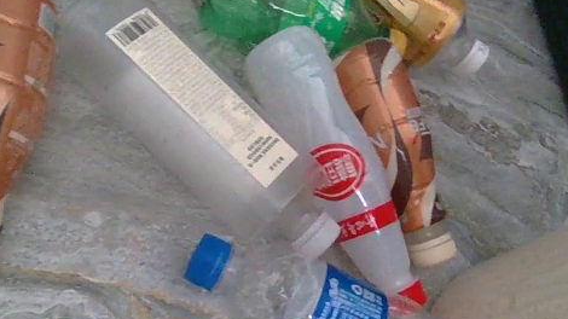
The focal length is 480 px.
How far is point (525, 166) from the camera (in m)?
0.445
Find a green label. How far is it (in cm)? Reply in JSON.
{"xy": [328, 15], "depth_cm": 33.4}
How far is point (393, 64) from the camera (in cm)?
33.1
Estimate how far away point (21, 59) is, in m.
0.243
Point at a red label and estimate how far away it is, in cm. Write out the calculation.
Location: (341, 162)
Edge pixels: (337, 144), (341, 198)
Span in the image = sqrt((341 - 337)^2 + (198 - 144)^2) = 54 px
True span ≈ 3.5 cm
Distance = focal length * true span / span in the image = 480 * 3.5 / 54 = 31.1 cm
